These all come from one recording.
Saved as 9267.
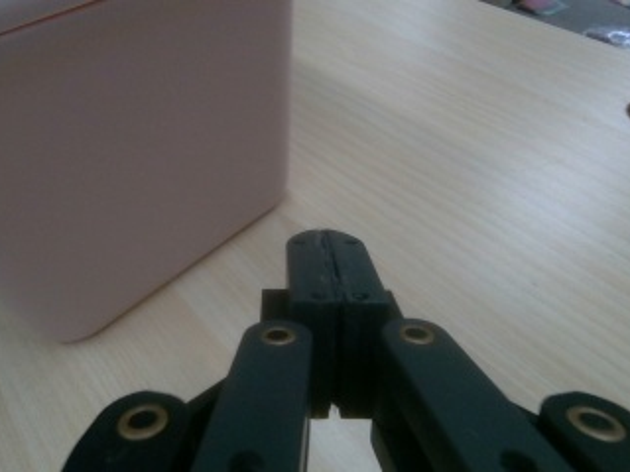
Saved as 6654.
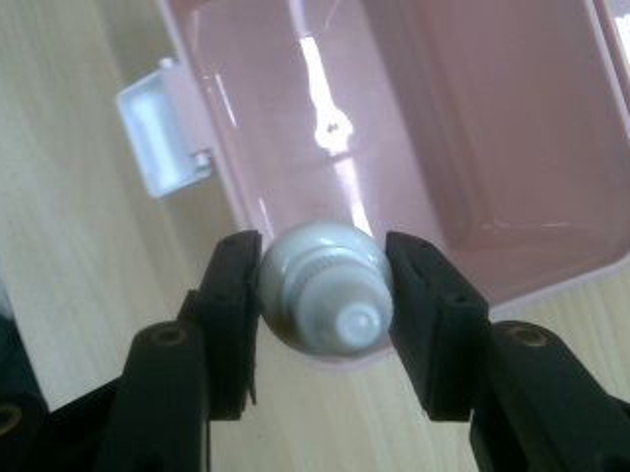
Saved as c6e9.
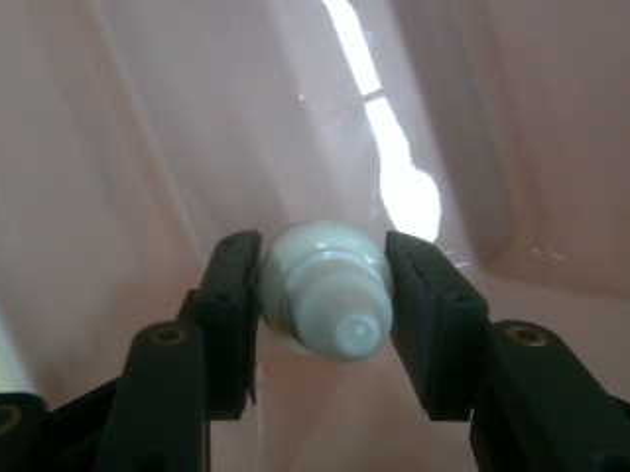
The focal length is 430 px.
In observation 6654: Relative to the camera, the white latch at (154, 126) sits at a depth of 170 mm.
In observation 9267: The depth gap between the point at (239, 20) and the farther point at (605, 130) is 146 mm.
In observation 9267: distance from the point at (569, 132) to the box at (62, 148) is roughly 302 mm
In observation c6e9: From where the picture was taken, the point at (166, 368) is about 59 mm away.
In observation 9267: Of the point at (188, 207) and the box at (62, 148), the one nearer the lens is the box at (62, 148).
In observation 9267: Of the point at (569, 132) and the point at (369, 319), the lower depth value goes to the point at (369, 319).
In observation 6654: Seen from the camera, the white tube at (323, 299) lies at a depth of 79 mm.
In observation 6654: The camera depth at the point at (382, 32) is 288 mm.
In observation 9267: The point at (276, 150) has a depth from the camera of 210 mm.
